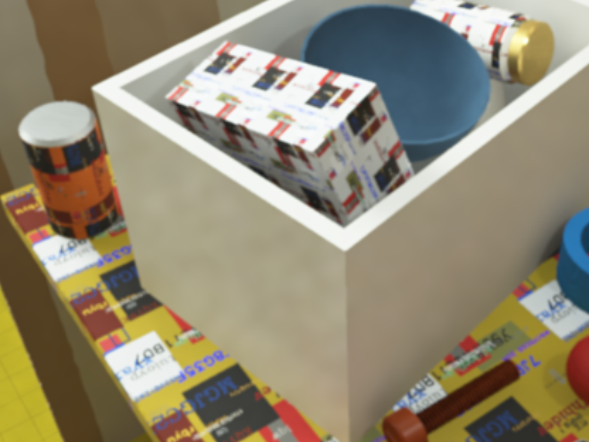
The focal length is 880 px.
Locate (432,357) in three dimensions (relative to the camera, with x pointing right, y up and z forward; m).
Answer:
(0.115, -0.115, 0.733)

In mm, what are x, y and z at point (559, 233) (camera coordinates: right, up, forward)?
(254, -12, 825)

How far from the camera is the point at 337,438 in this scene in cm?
69.9

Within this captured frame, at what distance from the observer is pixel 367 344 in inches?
24.82

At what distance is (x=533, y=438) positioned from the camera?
2.260ft

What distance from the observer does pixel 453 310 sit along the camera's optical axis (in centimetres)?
72.0

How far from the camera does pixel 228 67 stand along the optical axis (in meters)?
0.66

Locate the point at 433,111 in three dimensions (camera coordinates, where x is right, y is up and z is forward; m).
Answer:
(0.126, 0.099, 0.787)

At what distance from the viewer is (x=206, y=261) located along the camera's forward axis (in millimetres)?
703

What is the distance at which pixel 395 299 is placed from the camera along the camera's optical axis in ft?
2.06

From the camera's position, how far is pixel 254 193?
591 millimetres

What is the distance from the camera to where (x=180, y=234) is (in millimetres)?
711
